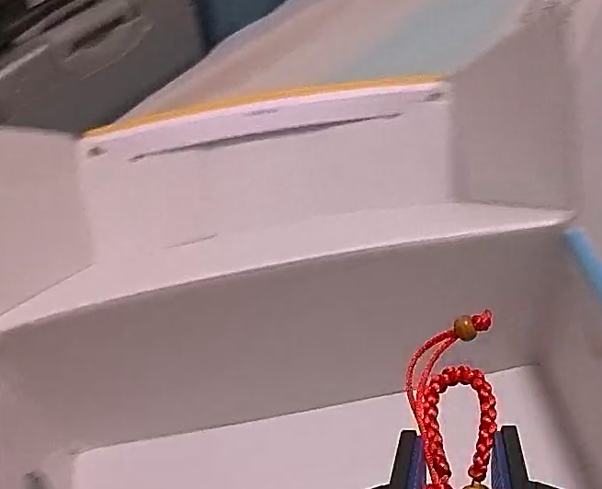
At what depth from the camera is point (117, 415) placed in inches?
13.24

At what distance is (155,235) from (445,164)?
0.272 meters

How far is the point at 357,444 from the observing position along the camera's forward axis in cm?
32.8

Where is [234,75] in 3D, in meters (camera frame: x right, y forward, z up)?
(-0.103, 0.785, 0.239)

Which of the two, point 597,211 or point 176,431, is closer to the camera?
point 176,431

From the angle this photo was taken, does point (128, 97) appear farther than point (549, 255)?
Yes

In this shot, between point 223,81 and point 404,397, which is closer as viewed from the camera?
point 404,397

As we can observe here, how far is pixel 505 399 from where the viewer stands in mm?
331

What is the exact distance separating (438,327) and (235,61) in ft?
2.003

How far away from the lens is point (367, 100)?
1.626 feet

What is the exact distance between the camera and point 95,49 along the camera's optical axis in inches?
32.31

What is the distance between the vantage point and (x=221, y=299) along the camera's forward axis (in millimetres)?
289

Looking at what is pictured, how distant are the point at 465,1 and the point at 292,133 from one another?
63.4cm

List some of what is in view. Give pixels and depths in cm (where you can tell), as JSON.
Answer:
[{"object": "red braided bracelet", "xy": [452, 439]}, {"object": "open white box", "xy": [186, 485], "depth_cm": 32.6}]

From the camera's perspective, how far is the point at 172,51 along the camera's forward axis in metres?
0.964

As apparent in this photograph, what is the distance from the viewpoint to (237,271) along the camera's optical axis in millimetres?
281

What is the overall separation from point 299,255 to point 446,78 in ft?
0.984

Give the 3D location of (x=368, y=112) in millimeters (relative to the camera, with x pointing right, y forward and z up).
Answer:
(56, 496, 118)
